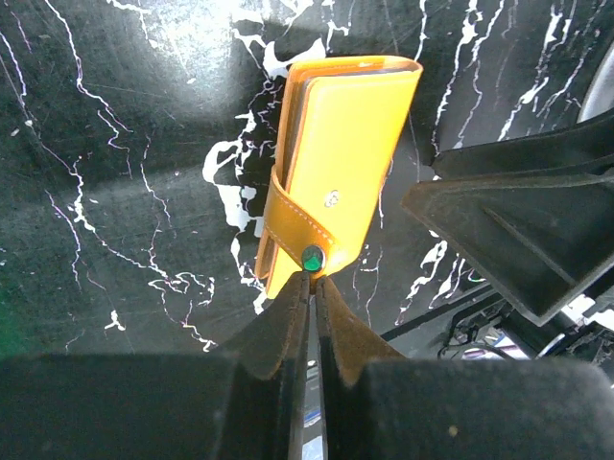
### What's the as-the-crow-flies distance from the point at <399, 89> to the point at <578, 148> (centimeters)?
10.5 centimetres

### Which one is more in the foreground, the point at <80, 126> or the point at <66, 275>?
the point at <80, 126>

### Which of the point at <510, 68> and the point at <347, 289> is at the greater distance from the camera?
the point at <347, 289>

